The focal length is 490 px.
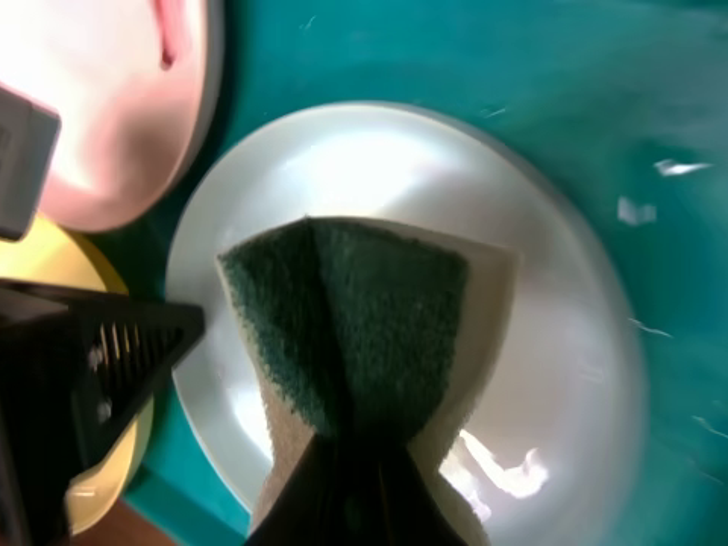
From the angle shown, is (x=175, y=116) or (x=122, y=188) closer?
(x=175, y=116)

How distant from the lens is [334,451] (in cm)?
8.0

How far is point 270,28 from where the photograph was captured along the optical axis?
7.87 inches

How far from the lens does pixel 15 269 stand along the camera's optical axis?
29.9 centimetres

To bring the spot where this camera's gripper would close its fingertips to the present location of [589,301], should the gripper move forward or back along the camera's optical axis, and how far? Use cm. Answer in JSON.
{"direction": "forward", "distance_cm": 6.7}

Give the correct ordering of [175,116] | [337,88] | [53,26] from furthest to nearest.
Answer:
[53,26], [175,116], [337,88]

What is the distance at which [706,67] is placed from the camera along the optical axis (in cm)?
14.0

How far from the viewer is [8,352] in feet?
0.407

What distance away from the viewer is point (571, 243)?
16.2 centimetres

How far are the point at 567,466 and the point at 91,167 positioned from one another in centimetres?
26.6

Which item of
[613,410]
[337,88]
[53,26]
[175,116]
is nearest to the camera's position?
[613,410]

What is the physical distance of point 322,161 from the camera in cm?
18.9

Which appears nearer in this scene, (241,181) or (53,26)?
(241,181)

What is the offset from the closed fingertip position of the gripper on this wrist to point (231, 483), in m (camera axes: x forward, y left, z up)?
(0.133, 0.060, -0.063)

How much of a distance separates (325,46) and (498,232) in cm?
9.9

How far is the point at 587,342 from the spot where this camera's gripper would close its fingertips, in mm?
105

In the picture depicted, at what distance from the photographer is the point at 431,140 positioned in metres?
0.169

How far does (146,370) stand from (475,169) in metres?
0.148

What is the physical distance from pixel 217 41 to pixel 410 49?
8.0cm

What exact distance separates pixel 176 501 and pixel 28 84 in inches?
9.70

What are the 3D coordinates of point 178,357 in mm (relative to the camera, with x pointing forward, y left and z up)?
(212, 81, -36)

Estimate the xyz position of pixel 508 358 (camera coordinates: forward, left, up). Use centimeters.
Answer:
(17.8, -5.2, -3.1)

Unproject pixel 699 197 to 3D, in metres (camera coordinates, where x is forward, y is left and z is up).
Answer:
(0.147, -0.100, 0.022)

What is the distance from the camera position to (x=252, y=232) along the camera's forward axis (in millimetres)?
215

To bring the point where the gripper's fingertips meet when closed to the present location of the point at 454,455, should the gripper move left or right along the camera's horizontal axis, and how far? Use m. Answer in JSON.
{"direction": "right", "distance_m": 0.037}

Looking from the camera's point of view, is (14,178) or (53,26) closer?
(14,178)
